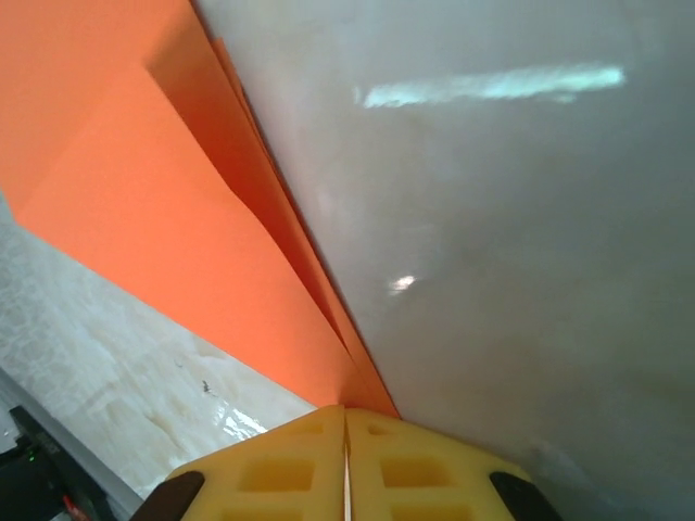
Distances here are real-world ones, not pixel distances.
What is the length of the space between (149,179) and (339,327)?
0.197ft

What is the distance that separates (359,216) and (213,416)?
3.88 inches

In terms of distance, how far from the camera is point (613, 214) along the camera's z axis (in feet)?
0.157

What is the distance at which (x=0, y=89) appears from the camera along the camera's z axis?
0.443 ft

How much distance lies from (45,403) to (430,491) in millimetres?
373

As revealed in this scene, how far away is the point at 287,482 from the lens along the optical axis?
7.2cm

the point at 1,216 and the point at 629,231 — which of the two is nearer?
the point at 629,231

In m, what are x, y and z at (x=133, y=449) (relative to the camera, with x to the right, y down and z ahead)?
(-0.109, 0.094, 0.215)

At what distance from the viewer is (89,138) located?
0.369 feet

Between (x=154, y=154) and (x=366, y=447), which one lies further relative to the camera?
(x=154, y=154)

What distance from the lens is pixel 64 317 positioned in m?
0.203

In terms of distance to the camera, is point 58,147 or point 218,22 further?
point 58,147

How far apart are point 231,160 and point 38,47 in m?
0.075

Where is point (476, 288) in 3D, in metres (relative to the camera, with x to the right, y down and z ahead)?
(0.019, 0.003, 0.062)

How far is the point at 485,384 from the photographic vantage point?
6.7 centimetres

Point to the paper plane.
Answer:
(142, 217)

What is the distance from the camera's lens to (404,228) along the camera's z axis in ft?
0.215

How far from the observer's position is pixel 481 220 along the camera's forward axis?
5.8 centimetres
